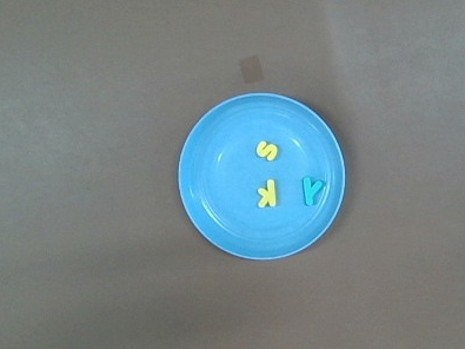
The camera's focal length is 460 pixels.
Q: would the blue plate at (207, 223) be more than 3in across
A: Yes
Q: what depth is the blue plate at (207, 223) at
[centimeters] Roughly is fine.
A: ~56cm
